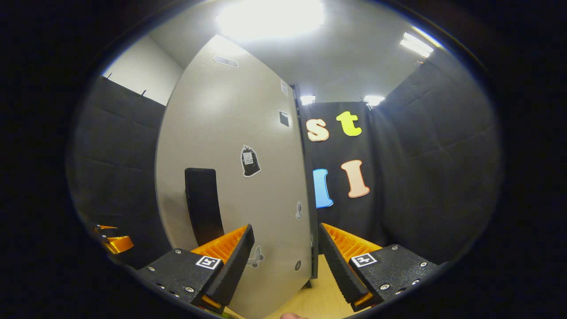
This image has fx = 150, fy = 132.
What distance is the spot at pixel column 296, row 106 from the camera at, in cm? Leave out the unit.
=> 44.9
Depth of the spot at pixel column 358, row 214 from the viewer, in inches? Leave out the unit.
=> 31.6
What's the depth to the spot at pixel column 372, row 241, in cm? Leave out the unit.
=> 74.1
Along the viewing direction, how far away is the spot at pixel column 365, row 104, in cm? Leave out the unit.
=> 117.7
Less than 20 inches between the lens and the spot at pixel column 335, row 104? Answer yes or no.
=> no
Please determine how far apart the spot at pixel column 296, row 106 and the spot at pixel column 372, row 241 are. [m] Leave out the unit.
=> 1.109
